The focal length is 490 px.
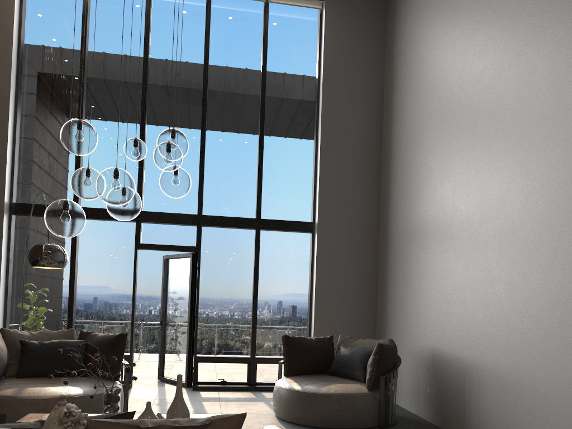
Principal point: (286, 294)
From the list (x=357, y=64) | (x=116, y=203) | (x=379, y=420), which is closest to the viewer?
(x=116, y=203)

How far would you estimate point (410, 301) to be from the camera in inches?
241

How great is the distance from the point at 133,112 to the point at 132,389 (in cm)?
397

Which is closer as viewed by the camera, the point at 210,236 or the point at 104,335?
the point at 104,335

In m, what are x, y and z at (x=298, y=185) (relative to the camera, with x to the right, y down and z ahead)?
(0.18, -1.66, 7.45)

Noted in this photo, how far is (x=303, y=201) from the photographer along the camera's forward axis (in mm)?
7457

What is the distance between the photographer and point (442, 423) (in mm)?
5188

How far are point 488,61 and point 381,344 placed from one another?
114 inches

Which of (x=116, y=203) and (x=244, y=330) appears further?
(x=244, y=330)

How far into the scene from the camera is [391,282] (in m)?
6.80

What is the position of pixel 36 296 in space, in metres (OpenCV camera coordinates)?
(-3.48, 0.04, 6.83)

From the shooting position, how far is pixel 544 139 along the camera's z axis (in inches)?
148

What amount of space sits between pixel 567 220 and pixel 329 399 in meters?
2.66

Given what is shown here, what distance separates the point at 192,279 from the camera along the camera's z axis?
715 cm

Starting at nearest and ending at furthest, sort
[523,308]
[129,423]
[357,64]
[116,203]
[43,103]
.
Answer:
[129,423] → [116,203] → [523,308] → [43,103] → [357,64]

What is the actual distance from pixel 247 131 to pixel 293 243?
5.97ft

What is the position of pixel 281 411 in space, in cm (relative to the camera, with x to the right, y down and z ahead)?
(-5, 126, 524)

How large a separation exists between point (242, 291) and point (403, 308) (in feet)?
7.82

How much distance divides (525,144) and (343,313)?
3749 mm

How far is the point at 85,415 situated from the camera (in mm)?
1275

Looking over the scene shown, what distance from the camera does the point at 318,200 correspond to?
7221 mm

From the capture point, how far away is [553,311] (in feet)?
11.8

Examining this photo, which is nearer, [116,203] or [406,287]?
[116,203]
